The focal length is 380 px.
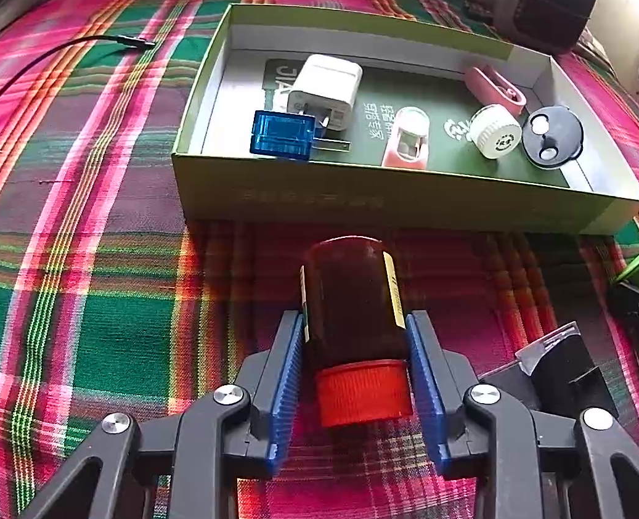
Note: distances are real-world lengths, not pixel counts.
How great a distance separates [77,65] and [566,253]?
335mm

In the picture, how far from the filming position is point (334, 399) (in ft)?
0.335

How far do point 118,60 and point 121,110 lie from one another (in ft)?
0.209

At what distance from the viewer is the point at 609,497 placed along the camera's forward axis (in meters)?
0.041

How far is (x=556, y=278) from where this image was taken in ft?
0.526

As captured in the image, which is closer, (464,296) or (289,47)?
(464,296)

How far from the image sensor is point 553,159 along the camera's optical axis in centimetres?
18.8

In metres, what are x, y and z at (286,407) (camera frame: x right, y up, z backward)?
(-0.008, -0.036, -0.086)

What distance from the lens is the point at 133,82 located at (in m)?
0.197

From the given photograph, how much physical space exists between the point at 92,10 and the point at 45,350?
1.076 feet

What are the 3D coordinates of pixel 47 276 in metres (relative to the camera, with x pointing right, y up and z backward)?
(-0.113, -0.010, -0.128)

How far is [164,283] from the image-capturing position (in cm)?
13.6

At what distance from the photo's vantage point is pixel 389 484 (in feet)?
0.354

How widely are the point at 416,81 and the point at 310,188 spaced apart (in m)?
0.147

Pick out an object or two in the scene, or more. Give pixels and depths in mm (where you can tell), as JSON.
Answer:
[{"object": "shallow green box", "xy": [383, 195], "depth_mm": 143}, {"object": "brown bottle", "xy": [352, 293], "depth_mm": 111}, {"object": "black cable", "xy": [10, 84]}, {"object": "blue case", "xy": [284, 135], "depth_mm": 126}, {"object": "white charger", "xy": [325, 90], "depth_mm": 177}]

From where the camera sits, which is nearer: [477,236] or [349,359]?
[349,359]

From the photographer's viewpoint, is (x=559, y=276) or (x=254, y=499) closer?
(x=254, y=499)

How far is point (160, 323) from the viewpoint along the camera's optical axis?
0.128 meters
